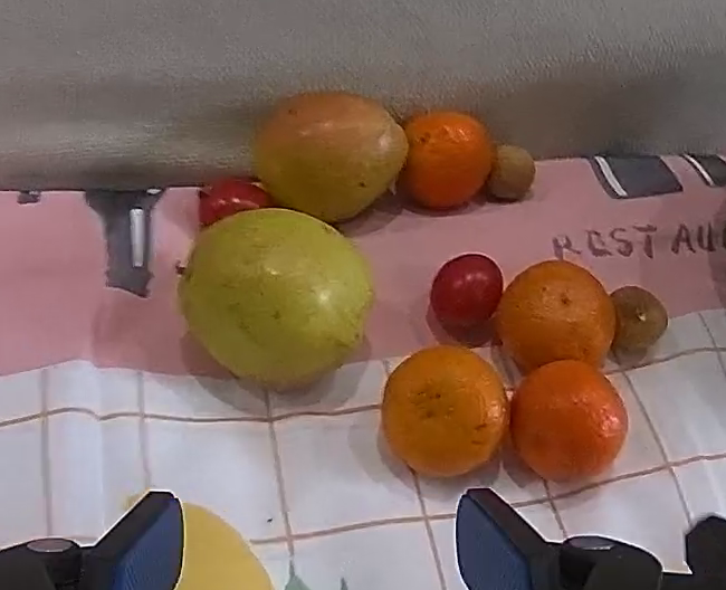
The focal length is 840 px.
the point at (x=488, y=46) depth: 37 cm
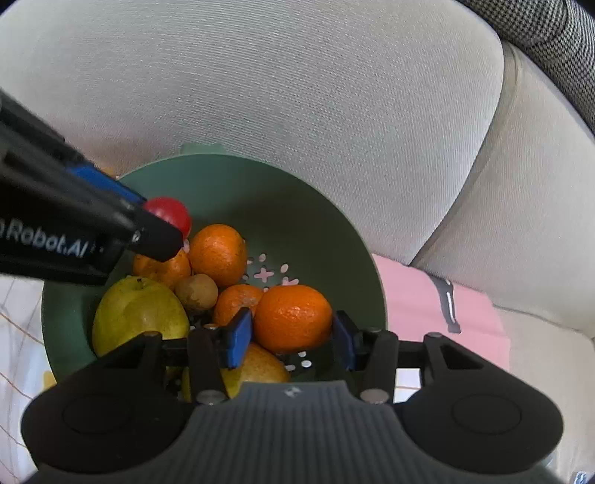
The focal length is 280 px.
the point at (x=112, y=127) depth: 22 cm
